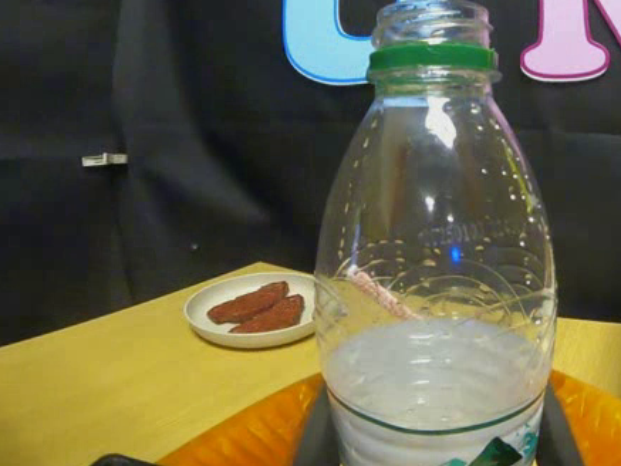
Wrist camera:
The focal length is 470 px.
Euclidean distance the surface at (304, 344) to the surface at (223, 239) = 47.0cm
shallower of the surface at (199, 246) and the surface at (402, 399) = The surface at (402, 399)
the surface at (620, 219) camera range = 46.2cm
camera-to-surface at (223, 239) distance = 93.8cm
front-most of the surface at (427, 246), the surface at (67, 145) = The surface at (427, 246)
